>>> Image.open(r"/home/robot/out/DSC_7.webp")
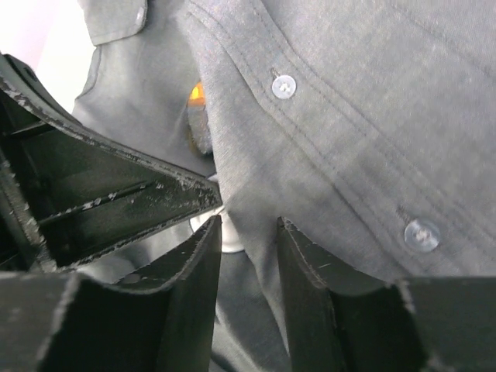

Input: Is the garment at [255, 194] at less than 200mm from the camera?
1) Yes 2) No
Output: 1
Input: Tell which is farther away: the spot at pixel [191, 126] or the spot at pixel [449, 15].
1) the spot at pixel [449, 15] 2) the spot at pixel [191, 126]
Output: 2
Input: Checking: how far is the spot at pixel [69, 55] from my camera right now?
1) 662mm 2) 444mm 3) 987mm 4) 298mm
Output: 4
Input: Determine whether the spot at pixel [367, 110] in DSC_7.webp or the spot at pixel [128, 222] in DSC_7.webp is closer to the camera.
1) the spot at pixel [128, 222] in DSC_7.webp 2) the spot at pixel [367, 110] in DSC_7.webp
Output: 2
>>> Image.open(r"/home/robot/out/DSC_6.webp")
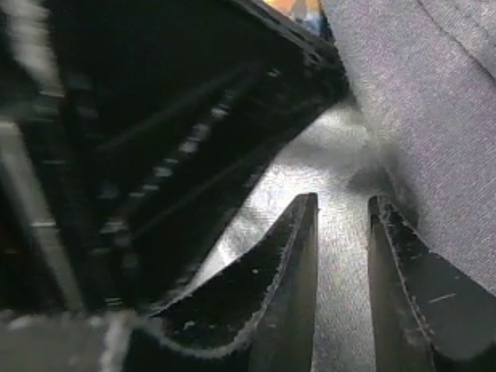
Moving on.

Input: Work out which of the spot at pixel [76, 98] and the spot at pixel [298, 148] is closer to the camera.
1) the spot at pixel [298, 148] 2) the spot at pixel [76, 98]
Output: 2
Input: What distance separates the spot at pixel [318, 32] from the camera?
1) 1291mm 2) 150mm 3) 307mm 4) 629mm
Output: 2
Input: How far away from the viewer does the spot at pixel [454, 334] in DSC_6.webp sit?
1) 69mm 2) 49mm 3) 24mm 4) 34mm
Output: 1
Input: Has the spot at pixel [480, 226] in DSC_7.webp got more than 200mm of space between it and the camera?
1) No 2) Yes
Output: 1
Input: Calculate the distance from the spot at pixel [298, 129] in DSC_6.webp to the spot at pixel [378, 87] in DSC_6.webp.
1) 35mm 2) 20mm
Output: 2
